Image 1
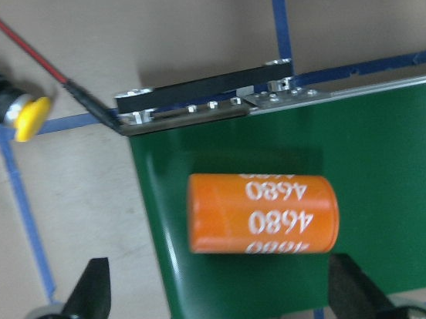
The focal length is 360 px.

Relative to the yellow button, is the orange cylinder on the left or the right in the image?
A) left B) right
B

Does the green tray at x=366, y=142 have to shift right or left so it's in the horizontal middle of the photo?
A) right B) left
B

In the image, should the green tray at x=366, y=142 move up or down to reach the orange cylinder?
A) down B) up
A

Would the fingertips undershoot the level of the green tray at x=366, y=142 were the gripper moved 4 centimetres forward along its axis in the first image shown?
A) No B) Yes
B

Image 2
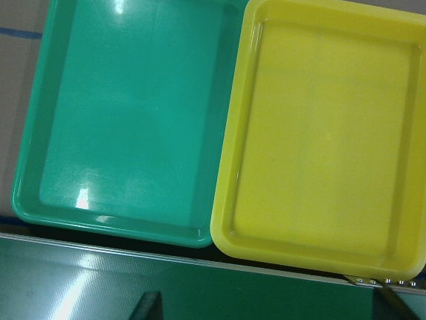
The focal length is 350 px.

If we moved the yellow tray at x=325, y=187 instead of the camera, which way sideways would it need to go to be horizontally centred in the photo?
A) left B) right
A

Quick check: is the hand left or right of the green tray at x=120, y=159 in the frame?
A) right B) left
A

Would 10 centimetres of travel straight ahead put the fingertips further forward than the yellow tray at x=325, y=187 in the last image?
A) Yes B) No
B

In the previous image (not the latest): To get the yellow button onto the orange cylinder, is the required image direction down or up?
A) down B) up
A

